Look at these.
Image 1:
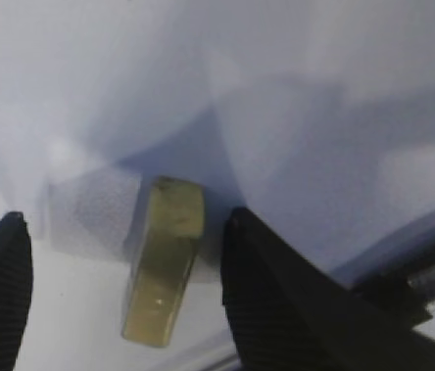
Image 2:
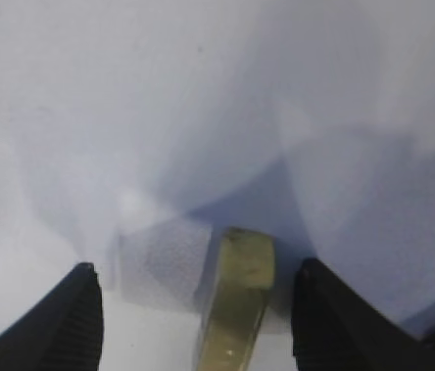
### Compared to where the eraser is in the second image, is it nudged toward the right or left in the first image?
left

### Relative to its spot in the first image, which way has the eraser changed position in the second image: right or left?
right

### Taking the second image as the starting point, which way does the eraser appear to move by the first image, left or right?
left

